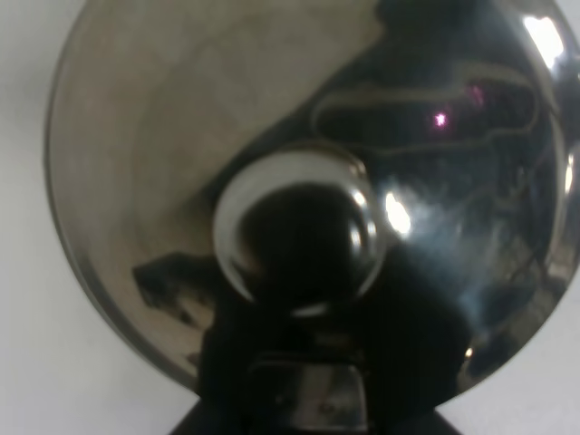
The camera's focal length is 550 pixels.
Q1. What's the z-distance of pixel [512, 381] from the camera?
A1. 21.6 cm

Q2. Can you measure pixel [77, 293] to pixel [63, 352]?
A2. 2.6 cm

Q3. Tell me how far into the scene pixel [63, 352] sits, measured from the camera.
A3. 22.8 cm

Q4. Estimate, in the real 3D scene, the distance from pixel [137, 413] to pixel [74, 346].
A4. 3.8 cm

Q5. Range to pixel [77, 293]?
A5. 22.4 cm

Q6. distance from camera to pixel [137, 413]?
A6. 23.0 cm

